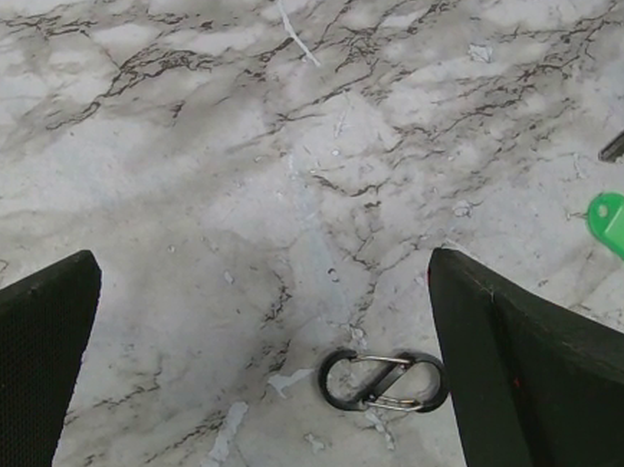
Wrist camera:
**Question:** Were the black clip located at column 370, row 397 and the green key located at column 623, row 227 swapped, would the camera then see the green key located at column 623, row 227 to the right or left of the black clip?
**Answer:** left

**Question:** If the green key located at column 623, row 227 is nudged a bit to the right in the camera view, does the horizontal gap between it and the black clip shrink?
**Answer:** no

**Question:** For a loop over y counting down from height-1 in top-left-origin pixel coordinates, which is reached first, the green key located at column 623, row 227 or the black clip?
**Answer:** the black clip

